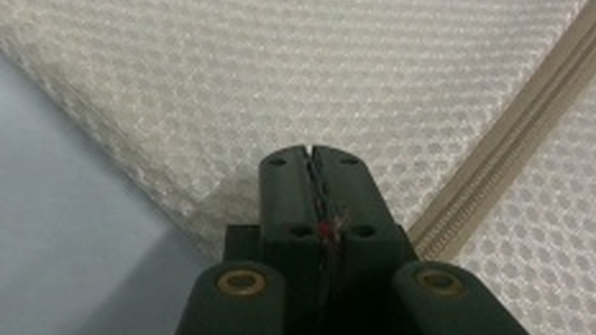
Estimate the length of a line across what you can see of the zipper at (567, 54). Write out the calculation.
Physical size ≈ 1.2 cm
Edge pixels: (555, 45), (591, 72)
Apparent size = √((591 − 555)² + (72 − 45)²) = 45 px
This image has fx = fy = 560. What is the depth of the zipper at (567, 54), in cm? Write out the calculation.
Depth = focal length × physical size / apparent size = 560 × 1.2 / 45 = 14.9 cm
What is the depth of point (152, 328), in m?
0.10
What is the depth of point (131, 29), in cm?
12.2
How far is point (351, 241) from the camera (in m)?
0.08
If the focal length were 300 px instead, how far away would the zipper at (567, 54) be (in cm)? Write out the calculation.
Depth = focal length × physical size / apparent size = 300 × 1.2 / 45 = 8.0 cm
